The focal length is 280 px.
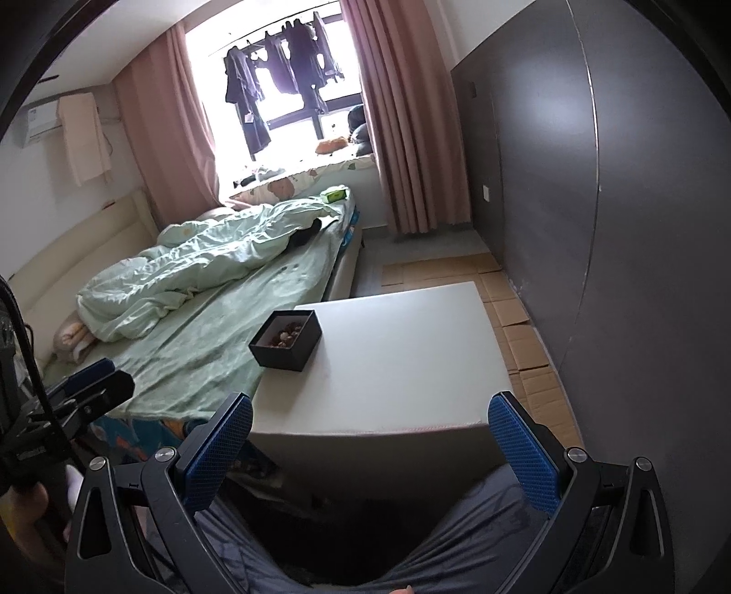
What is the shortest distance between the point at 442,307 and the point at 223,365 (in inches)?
19.42

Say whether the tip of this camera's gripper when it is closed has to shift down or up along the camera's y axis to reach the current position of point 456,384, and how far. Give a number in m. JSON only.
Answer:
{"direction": "down", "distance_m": 0.069}

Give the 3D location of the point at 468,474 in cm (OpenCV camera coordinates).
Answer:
(18.2, 29.3, 43.1)

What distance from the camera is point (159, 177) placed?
1.694 metres

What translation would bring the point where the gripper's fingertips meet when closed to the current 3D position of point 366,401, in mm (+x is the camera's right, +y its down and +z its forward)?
(-6, 97, 288)

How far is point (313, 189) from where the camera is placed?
1892 millimetres

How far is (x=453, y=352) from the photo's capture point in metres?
0.455

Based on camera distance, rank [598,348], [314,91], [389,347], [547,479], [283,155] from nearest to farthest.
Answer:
[547,479] → [389,347] → [598,348] → [314,91] → [283,155]

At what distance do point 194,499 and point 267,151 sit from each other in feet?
10.403

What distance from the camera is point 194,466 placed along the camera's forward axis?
0.062 meters

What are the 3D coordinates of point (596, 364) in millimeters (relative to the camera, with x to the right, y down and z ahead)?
(609, 136, 563)

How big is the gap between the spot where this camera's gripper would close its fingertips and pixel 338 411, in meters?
0.308

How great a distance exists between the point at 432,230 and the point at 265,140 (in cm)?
166.6

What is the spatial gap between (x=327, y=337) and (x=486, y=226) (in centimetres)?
141.4

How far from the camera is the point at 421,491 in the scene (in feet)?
1.661

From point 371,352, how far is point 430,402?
159 millimetres

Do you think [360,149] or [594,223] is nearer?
[594,223]

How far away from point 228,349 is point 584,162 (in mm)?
993

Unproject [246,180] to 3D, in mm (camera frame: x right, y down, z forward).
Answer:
(-1146, -1245, 2231)

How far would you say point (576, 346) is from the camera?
681 mm

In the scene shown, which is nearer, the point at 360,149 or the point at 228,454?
the point at 228,454

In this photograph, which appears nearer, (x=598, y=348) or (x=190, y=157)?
(x=598, y=348)

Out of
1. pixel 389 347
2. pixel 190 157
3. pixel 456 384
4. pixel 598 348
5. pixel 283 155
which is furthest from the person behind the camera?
pixel 283 155

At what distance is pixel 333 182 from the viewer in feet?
6.098

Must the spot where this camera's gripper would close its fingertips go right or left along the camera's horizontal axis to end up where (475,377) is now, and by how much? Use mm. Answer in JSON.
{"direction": "right", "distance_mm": 161}

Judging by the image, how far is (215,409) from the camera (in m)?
0.459

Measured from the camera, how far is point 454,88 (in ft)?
4.386
